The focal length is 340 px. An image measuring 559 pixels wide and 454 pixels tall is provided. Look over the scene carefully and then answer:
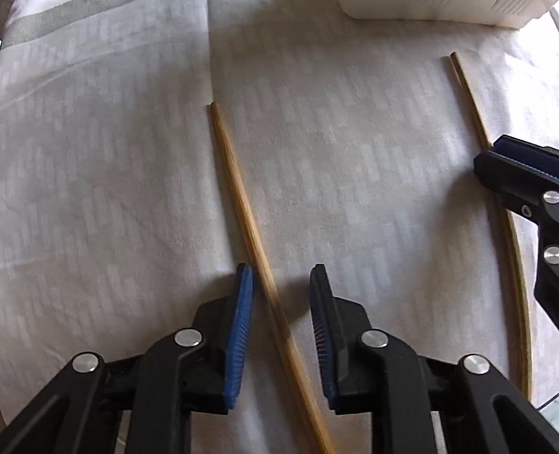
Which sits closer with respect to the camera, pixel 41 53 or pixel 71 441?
pixel 71 441

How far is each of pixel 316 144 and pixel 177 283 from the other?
0.081m

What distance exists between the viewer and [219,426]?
12.7 centimetres

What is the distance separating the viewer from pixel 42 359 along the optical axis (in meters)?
0.126

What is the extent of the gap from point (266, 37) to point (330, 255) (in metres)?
0.104

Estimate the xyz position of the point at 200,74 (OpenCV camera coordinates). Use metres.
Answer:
(-0.036, -0.069, 0.138)

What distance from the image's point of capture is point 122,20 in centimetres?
14.0

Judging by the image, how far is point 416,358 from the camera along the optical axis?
2.75 inches

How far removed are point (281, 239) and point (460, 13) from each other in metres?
0.152

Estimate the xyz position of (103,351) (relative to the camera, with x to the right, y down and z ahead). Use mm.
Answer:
(-78, 57, 128)

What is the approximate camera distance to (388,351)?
0.241ft

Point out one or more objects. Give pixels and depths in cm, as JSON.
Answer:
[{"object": "tablecloth", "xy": [108, 141], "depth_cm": 13.5}]

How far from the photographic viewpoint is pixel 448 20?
141 mm

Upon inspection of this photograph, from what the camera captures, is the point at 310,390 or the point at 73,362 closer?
the point at 73,362

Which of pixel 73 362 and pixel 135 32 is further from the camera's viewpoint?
pixel 135 32

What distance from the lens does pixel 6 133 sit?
13.3cm

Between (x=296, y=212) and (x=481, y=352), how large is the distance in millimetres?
112

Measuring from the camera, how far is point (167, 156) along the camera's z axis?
0.135 m
